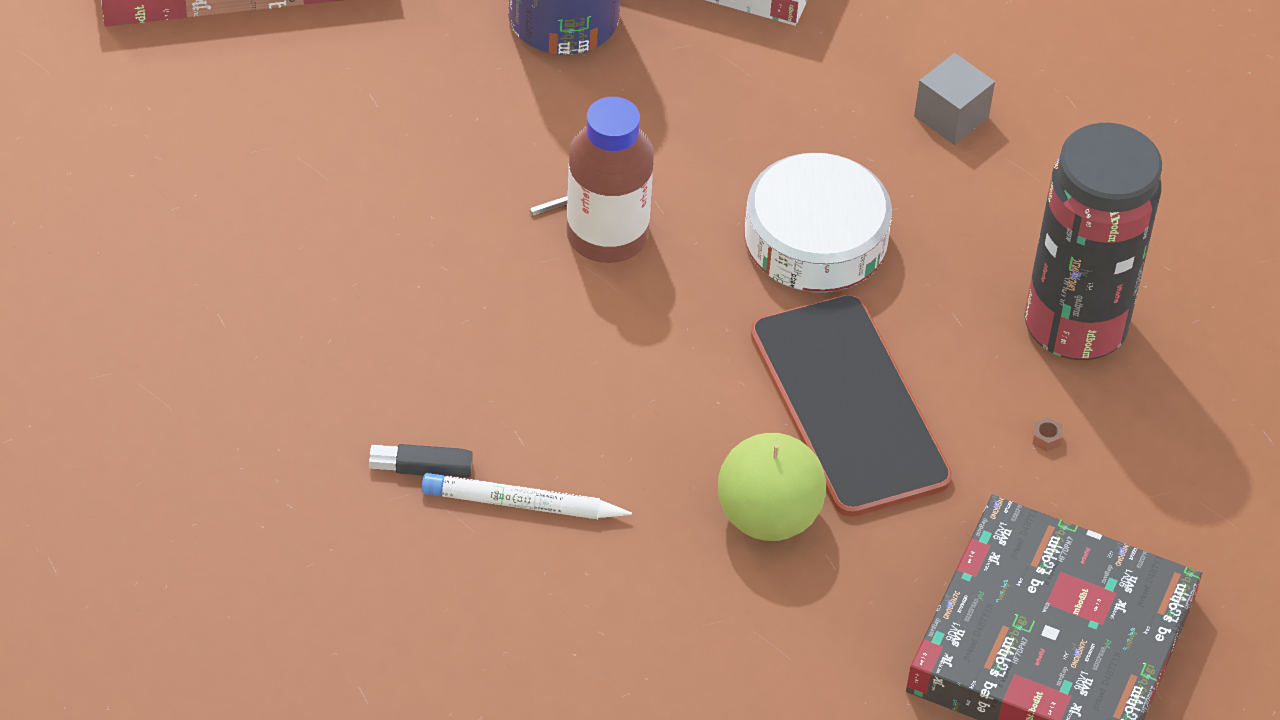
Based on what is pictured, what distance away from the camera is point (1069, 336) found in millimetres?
2061

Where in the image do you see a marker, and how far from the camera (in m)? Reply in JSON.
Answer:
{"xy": [519, 497], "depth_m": 1.995}

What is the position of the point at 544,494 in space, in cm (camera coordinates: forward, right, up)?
(199.5, -5.3, -7.5)

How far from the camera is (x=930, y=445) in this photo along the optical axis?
2031 millimetres

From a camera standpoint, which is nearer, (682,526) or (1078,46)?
(682,526)

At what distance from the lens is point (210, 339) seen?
2.068m

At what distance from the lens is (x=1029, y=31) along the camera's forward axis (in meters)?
2.244

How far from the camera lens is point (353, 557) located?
197.9 cm

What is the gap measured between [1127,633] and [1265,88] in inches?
17.46

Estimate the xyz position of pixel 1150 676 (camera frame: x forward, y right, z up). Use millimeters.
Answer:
(1919, 272, -169)

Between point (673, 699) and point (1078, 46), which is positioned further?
point (1078, 46)

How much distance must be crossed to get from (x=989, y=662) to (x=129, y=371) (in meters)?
0.519

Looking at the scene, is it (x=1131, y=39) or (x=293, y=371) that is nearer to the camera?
(x=293, y=371)

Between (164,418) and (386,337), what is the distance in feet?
0.451

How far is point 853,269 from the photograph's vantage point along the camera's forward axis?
2.093 m

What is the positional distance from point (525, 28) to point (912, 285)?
0.294 m

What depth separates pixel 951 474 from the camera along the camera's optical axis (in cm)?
202.1

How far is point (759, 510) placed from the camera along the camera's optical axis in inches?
77.14

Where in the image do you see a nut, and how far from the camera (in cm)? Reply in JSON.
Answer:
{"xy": [1048, 427], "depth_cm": 204.8}
